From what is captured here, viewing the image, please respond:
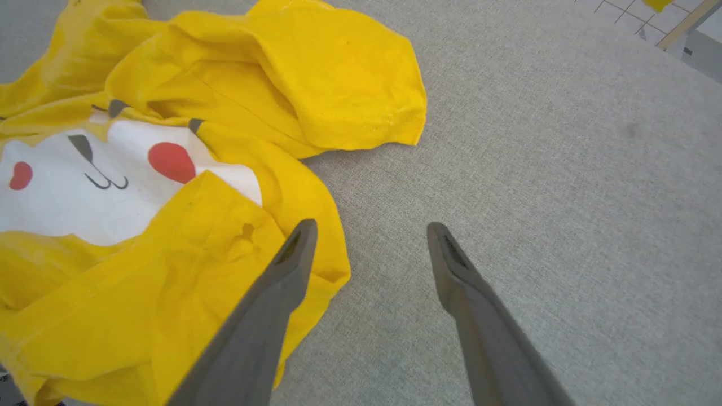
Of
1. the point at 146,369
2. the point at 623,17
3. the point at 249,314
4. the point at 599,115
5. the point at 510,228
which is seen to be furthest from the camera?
the point at 623,17

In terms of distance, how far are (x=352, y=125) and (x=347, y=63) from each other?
38 millimetres

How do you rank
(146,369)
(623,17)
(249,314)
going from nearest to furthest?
(249,314)
(146,369)
(623,17)

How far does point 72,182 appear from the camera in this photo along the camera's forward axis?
0.432ft

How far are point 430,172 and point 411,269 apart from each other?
2.27 inches

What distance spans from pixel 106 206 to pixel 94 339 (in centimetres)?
6.1

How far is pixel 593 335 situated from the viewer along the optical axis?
13.8cm

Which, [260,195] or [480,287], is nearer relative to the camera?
[480,287]

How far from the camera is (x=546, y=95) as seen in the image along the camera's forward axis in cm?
18.7

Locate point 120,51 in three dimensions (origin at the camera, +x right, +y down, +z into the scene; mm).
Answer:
(-140, -87, 155)

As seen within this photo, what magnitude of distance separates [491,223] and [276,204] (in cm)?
11.7

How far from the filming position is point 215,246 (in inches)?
4.98

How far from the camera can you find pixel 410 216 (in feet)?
0.52

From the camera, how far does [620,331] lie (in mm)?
139

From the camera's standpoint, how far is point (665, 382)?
0.13 m

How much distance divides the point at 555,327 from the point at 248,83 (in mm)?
202

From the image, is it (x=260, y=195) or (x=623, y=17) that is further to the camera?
(x=623, y=17)

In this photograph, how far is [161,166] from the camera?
128 millimetres

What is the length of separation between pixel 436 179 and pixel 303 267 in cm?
10.6

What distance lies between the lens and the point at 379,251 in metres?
0.15

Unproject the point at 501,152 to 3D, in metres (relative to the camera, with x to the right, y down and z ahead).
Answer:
(0.086, -0.030, 0.170)

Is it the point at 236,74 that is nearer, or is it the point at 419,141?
the point at 236,74

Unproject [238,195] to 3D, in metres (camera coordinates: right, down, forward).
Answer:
(-0.058, -0.003, 0.130)
